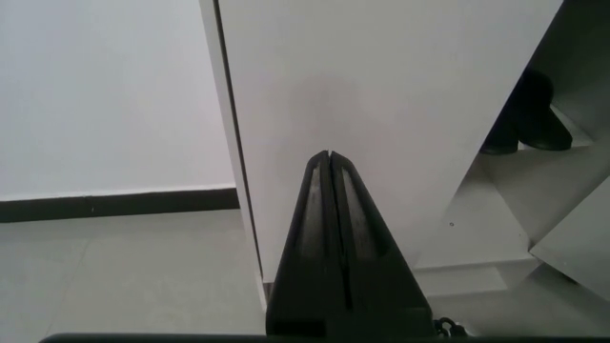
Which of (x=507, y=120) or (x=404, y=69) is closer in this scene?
(x=404, y=69)

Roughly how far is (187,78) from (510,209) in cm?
65.5

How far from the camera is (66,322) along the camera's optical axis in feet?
1.945

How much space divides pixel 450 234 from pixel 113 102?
65.4 cm

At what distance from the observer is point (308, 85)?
0.818 ft

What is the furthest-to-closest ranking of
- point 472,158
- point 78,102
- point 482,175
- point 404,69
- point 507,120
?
point 482,175
point 78,102
point 507,120
point 472,158
point 404,69

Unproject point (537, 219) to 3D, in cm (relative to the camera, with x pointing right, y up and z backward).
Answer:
(41.4, -8.1, -54.8)

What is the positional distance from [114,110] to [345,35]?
1.649ft

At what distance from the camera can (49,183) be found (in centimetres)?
67.0

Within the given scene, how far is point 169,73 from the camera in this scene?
1.716ft

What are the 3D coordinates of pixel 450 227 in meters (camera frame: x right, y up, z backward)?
(0.277, -0.101, -0.587)

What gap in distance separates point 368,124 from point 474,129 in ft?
0.351

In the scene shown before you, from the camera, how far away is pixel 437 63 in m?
0.246

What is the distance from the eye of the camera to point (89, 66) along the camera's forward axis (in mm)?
504

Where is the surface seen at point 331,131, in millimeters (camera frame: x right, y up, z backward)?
(25, 38, -286)

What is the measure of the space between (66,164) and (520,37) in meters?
0.773

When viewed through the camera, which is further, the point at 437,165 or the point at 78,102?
the point at 78,102

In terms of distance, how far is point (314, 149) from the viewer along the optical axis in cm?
29.8

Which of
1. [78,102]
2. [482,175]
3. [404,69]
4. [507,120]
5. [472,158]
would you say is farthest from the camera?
[482,175]

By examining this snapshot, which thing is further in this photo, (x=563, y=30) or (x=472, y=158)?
(x=563, y=30)

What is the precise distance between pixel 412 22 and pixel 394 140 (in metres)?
0.109

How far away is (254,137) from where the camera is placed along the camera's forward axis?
0.282m

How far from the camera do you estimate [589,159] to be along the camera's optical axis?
449 mm
